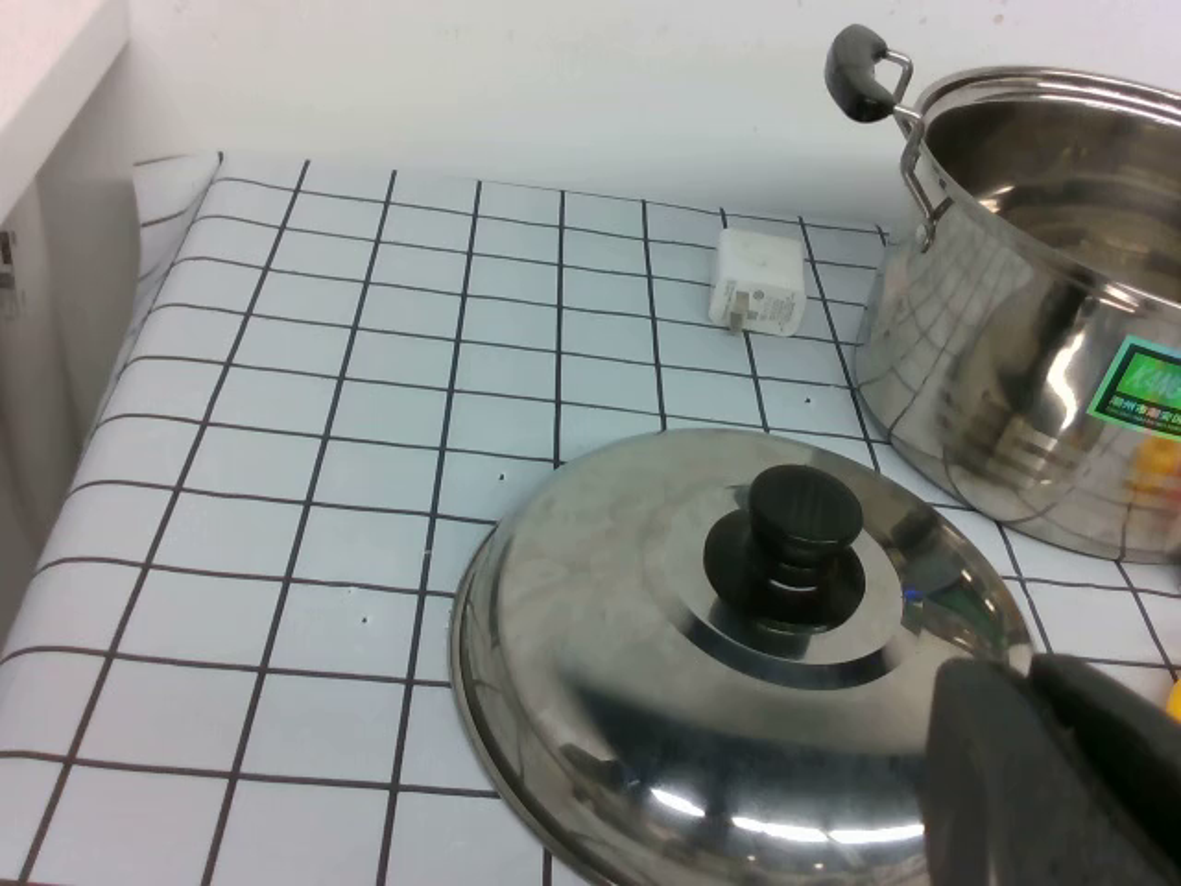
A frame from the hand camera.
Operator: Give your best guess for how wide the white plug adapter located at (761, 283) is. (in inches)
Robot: 1.9
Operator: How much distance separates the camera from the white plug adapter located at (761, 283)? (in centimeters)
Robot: 58.1
